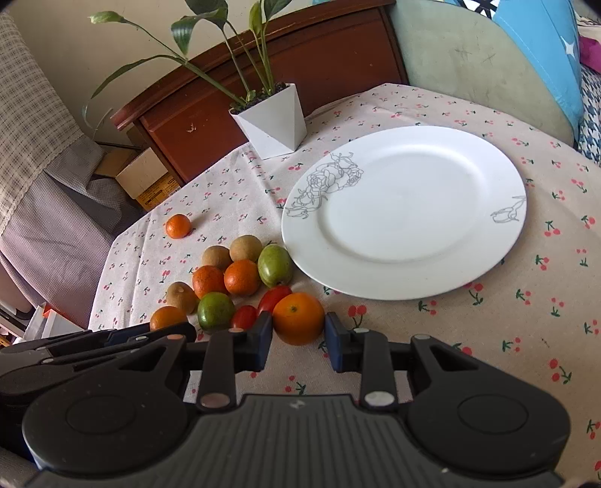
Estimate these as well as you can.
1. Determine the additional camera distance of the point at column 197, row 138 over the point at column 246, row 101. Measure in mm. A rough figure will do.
approximately 58 mm
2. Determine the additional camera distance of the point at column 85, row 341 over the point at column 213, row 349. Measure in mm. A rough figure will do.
approximately 66 mm
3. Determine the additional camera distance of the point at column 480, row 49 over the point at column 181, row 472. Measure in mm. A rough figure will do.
approximately 192 mm
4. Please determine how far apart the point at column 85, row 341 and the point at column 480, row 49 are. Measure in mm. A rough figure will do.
approximately 505 mm
